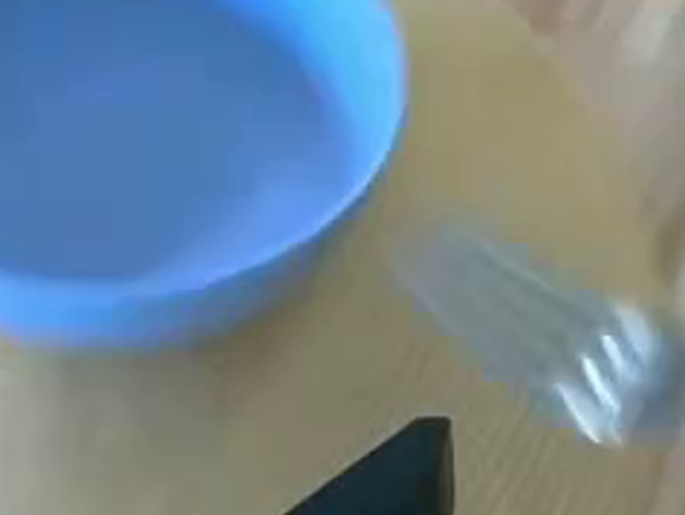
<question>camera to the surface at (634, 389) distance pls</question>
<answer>The surface at (634, 389) sits about 12.1 inches away.</answer>
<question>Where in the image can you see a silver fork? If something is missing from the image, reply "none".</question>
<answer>(599, 371)</answer>
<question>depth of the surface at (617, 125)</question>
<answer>Around 14.7 inches.</answer>
